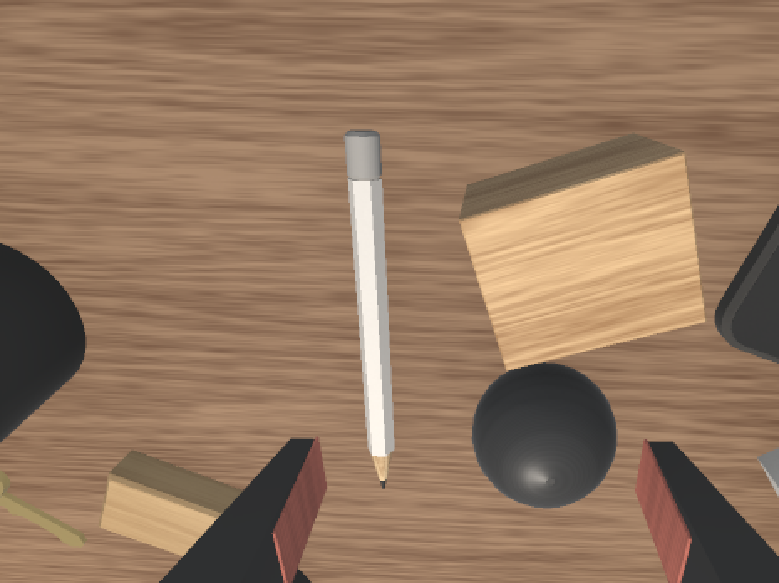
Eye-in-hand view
How far forward, along the gripper's axis, is the key from the tips of the jaws?
1) 2.7 centimetres
2) 3.8 centimetres
3) 7.8 centimetres
4) 5.5 centimetres
2) 3.8 centimetres
Along the gripper's axis, how far is the block at x=161, y=503 ahead of the jaws?
1) 1.4 centimetres
2) 2.6 centimetres
2) 2.6 centimetres
Compute the displacement from the fingertips to the pencil in the end-effector frame.
1) right 3.0 centimetres / up 3.3 centimetres / forward 3.2 centimetres
2) left 3.0 centimetres / up 3.3 centimetres / forward 3.2 centimetres
3) left 3.0 centimetres / down 3.3 centimetres / forward 3.2 centimetres
4) right 3.0 centimetres / down 3.3 centimetres / forward 3.2 centimetres
2) left 3.0 centimetres / up 3.3 centimetres / forward 3.2 centimetres
